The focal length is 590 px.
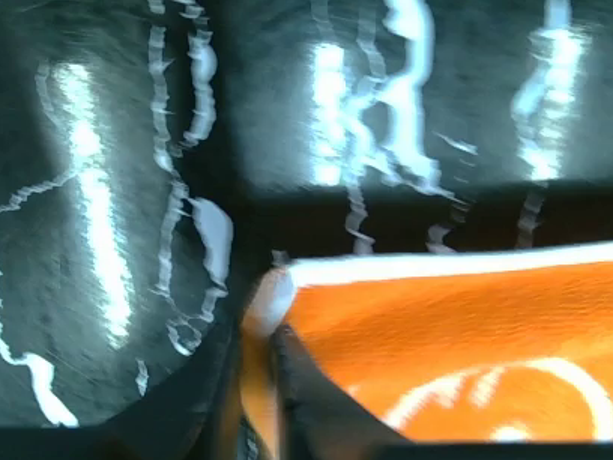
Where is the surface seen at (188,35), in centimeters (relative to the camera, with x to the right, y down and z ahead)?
(-2.9, -4.7, 14.1)

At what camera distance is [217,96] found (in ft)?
0.488

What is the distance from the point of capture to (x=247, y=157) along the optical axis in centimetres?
15.6

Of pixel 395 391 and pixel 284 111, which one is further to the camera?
pixel 395 391

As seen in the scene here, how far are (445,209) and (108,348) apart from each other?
10.9cm

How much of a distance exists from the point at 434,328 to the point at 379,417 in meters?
0.105

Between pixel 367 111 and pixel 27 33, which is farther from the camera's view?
pixel 367 111

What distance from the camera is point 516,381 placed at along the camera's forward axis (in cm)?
19.9

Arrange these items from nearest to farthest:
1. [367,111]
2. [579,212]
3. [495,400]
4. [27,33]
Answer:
[27,33]
[367,111]
[579,212]
[495,400]

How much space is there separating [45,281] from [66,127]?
4.6 cm

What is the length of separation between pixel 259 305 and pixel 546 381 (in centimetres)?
10.3

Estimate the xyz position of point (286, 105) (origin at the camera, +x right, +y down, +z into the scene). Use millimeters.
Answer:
(-5, -32, 152)

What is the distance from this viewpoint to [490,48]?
0.155 metres

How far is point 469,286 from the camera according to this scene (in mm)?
179

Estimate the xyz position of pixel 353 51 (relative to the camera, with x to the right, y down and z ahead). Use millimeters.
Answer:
(12, -44, 150)

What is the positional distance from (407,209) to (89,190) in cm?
8.9

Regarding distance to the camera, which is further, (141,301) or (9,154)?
(141,301)

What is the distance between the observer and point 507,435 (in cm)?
20.8

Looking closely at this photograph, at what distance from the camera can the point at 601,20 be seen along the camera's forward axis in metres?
0.157

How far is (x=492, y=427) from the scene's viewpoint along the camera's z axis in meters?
0.207

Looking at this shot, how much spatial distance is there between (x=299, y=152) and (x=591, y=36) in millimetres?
80

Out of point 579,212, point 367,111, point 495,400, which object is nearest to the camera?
point 367,111

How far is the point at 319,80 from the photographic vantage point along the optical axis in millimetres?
151
